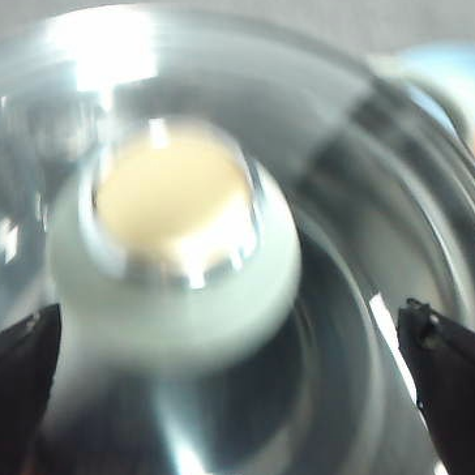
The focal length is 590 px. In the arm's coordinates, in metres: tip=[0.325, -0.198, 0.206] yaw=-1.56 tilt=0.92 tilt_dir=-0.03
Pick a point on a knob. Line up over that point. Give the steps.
Knob: at (178, 232)
Going straight down, the gripper lands at: (227, 359)
Error right in the image ≈ -0.013 m
Error up in the image ≈ 0.020 m
Image right, in the arm's axes = (cos(yaw), sin(yaw)) = (cos(-1.56), sin(-1.56)) = (0.011, -1.000)
Image up, in the arm's axes = (-sin(yaw), cos(yaw)) = (1.000, 0.011)
Move = error right · image right + error up · image up = -0.013 · (0.011, -1.000) + 0.020 · (1.000, 0.011) = (0.020, 0.013) m
New position = tip + move = (0.325, -0.198) + (0.020, 0.013) = (0.345, -0.185) m
Length of the move = √(0.020² + 0.013²) = 0.024 m
Lined up before moving (within 0.02 m)? 0.024 ≥ 0.02, so no
